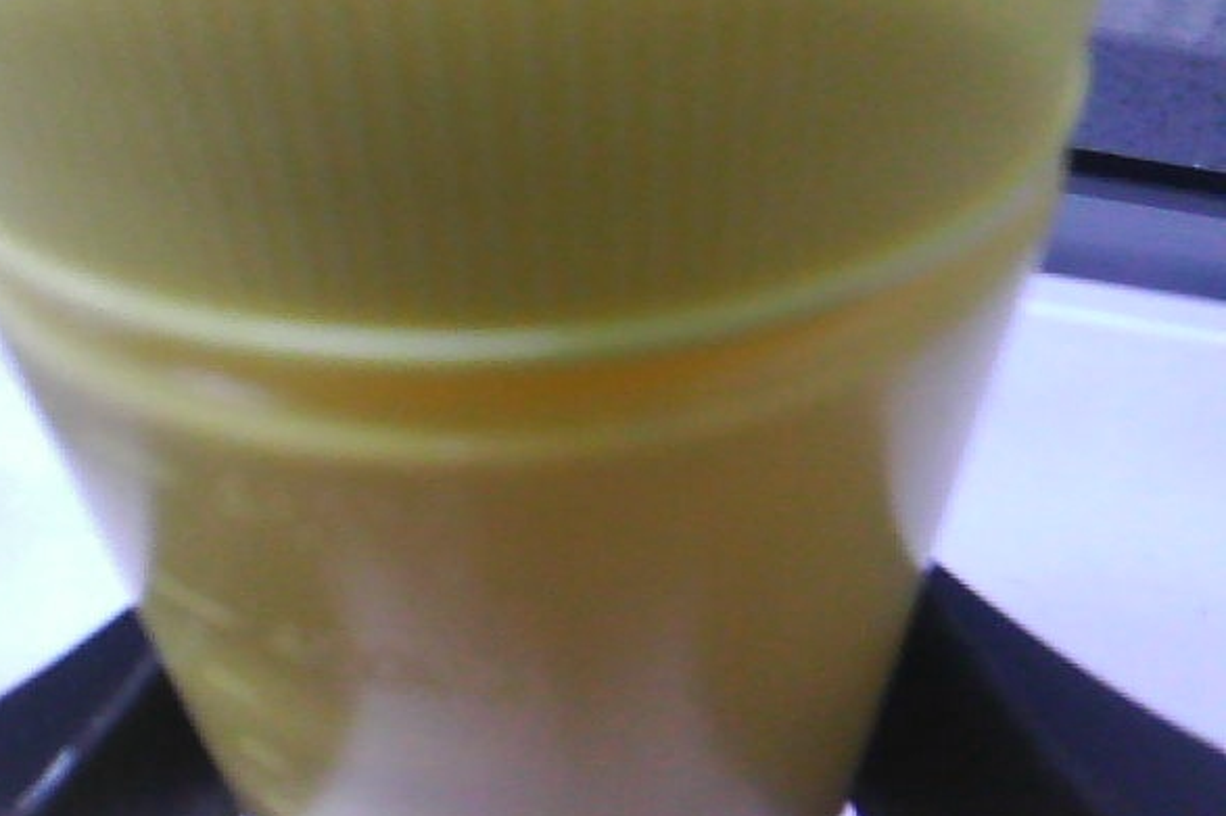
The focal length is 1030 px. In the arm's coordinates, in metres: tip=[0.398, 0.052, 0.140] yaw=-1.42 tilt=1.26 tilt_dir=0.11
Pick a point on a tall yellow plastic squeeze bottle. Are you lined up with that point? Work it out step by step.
Tall yellow plastic squeeze bottle: at (500, 232)
Where the gripper would land if lowered straight down: (577, 585)
Error right in the image ≈ -0.011 m
Error up in the image ≈ -0.012 m, ignoring height (the point only appears above the landing spot because of the viewpoint)
Image right, in the arm's axes = (cos(yaw), sin(yaw)) = (cos(-1.42), sin(-1.42)) = (0.150, -0.989)
Image up, in the arm's axes = (-sin(yaw), cos(yaw)) = (0.989, 0.150)
Move = error right × image right + error up × image up = -0.011 × (0.150, -0.989) + (-0.012) × (0.989, 0.150) = (-0.014, 0.009) m
Target = tip + move = (0.398, 0.052) + (-0.014, 0.009) = (0.384, 0.061) m
Length of the move = √((-0.014)² + 0.009²) = 0.017 m
Lined up (within 0.02 m)? 0.017 < 0.02, so yes
